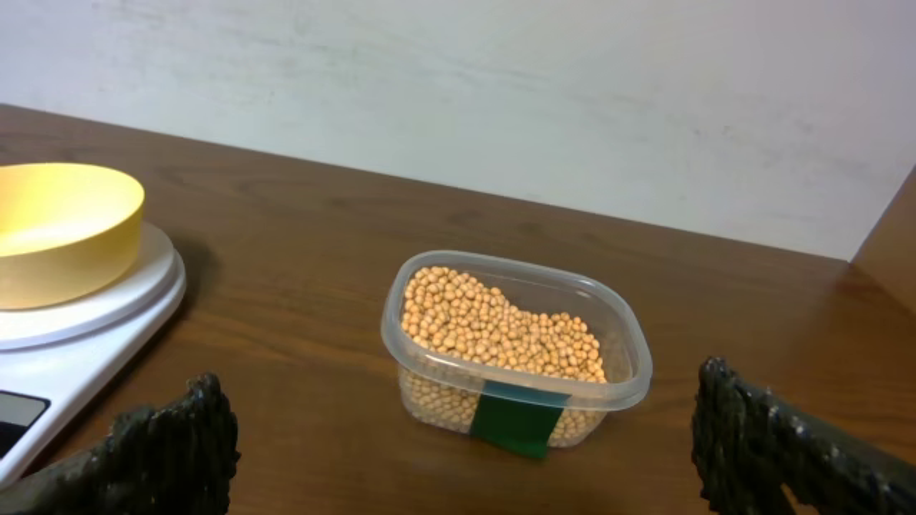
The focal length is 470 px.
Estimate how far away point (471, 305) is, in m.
0.302
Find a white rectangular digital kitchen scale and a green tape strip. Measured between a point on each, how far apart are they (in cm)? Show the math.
White rectangular digital kitchen scale: at (72, 341), depth ≈ 26.9 cm
Green tape strip: at (513, 422), depth ≈ 26.5 cm
Offset across the image ≈ 26.1 cm
Depth offset = 26.9 - 26.5 = 0.4 cm
Straight-line distance = sqrt(offset across the image^2 + depth offset^2) = sqrt(26.1^2 + 0.4^2) = 26.1 cm
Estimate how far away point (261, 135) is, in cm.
59.7
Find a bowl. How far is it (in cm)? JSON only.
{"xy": [72, 205], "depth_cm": 32.1}
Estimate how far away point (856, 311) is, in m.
0.512
